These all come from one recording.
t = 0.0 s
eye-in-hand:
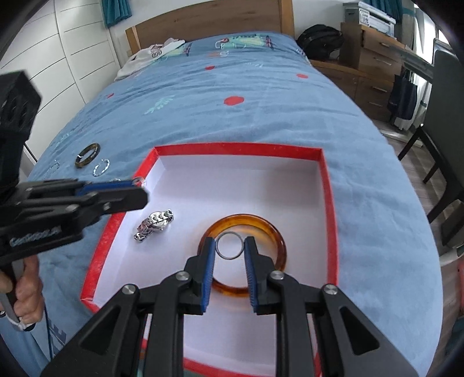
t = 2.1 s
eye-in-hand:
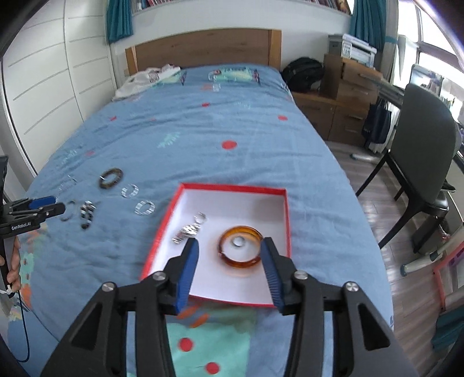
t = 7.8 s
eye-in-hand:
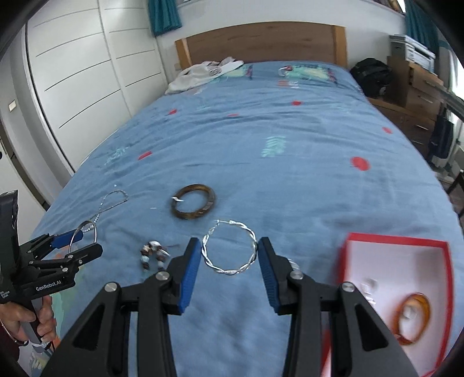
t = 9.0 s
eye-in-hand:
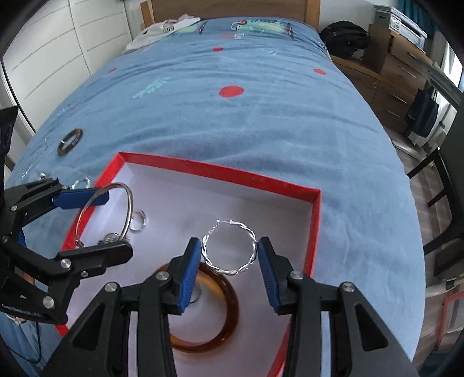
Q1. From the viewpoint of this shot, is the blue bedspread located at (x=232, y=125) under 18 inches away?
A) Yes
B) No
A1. A

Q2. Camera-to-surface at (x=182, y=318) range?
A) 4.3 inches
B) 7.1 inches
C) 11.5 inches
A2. A

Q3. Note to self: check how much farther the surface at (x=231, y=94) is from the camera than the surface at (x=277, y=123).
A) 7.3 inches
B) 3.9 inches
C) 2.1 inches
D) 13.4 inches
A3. C

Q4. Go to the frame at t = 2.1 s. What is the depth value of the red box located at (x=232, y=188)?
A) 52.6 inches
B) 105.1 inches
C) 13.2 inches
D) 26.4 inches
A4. C

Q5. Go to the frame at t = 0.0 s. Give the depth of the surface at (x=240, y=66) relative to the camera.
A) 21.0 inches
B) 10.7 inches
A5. A

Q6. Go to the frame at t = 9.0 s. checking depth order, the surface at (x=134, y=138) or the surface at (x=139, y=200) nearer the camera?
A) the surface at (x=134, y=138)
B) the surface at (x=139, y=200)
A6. B

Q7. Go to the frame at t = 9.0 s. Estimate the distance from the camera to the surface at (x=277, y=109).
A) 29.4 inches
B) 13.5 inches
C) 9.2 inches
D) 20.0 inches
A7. C

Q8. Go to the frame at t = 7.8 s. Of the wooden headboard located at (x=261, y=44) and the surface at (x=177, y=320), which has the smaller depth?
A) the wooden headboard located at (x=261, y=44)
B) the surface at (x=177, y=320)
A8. B

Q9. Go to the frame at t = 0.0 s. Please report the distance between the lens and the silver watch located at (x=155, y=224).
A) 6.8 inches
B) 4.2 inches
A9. A

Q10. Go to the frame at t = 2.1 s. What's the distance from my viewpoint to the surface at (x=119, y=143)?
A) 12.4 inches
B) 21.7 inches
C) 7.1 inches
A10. B

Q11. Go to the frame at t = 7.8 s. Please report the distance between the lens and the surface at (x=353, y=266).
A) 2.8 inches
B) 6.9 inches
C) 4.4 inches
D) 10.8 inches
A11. B

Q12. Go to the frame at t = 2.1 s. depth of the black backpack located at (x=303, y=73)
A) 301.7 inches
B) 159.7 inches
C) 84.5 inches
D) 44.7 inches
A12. D

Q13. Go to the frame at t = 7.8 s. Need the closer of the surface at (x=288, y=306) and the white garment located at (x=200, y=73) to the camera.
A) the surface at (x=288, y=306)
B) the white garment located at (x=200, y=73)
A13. A

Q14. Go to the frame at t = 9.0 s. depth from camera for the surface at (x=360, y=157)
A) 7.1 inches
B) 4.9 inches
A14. A

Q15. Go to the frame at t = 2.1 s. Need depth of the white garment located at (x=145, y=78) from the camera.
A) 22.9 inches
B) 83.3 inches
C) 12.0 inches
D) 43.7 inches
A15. D

